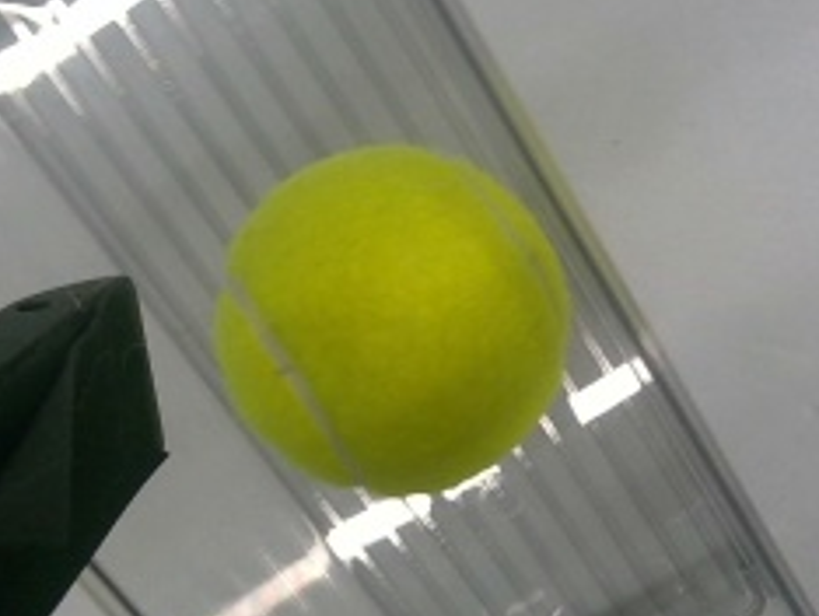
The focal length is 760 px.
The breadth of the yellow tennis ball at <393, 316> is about 5.8 cm.
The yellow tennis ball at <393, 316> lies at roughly 11.7 cm from the camera.
